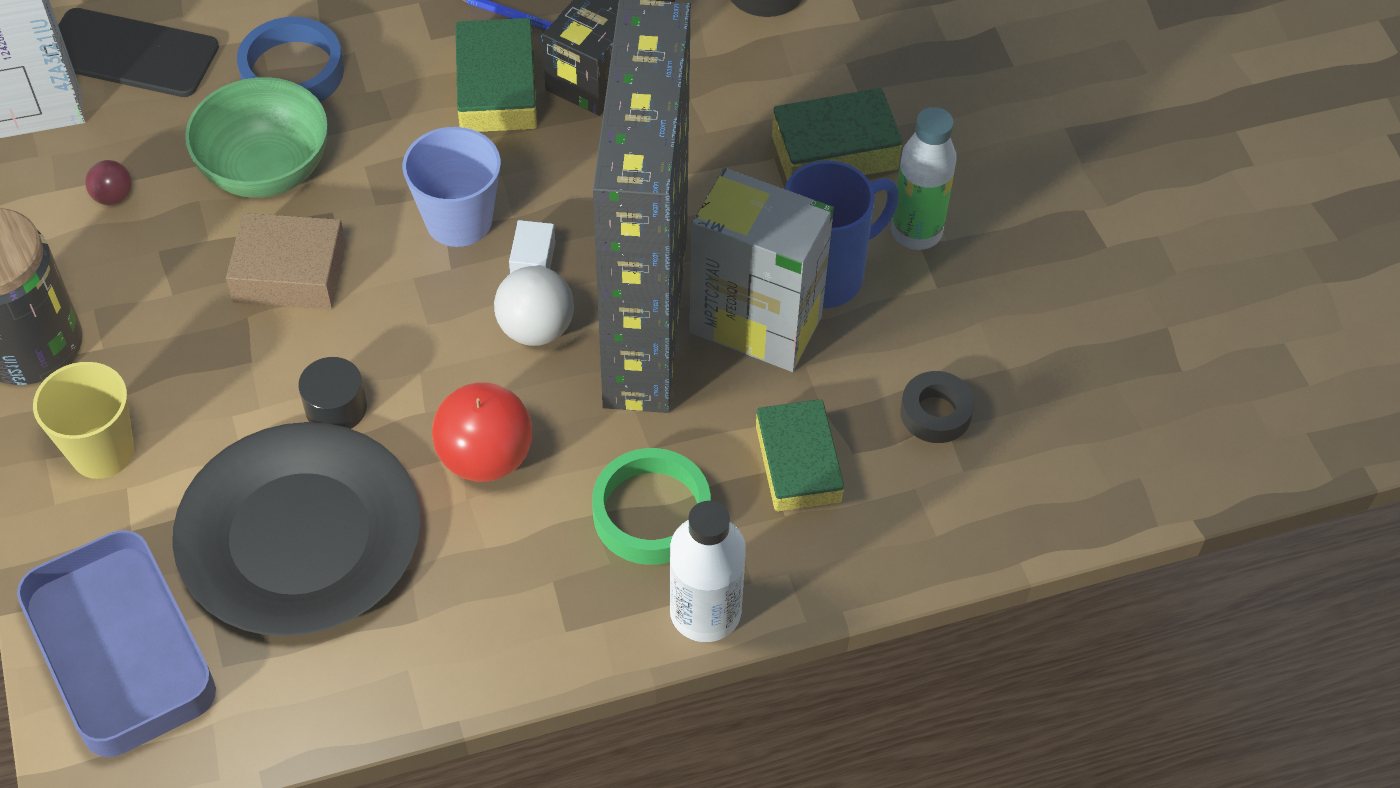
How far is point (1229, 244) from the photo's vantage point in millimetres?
1793

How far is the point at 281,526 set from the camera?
5.303 feet

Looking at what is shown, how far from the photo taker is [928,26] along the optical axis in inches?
76.11

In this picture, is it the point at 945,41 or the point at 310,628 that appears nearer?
the point at 310,628

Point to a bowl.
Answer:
(257, 136)

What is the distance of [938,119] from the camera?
5.507 ft

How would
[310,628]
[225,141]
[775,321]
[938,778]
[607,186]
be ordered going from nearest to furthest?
1. [607,186]
2. [310,628]
3. [775,321]
4. [225,141]
5. [938,778]

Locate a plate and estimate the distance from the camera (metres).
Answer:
(296,529), 1.615 metres

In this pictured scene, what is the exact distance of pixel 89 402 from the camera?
164.2cm

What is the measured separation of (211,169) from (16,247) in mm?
240

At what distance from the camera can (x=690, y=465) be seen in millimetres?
1630

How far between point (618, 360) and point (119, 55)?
611mm

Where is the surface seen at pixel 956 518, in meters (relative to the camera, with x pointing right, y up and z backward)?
(0.206, -0.100, -1.635)

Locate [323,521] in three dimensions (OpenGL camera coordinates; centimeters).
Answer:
(-30.0, -10.2, -161.9)

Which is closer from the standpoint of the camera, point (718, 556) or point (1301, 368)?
point (718, 556)

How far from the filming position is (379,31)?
6.295 ft

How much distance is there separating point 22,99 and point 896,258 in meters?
0.79

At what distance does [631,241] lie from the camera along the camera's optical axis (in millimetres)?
1496

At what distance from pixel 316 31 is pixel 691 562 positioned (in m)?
0.70
